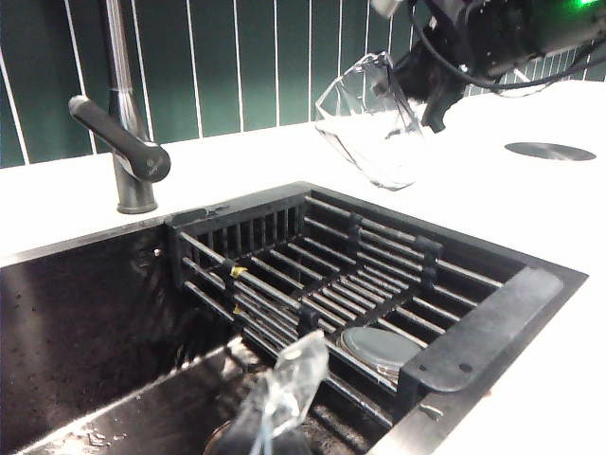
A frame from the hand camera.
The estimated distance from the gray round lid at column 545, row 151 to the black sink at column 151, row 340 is 793 millimeters.
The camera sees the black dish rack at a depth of 568 millimeters.
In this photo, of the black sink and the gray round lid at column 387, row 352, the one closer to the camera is the gray round lid.
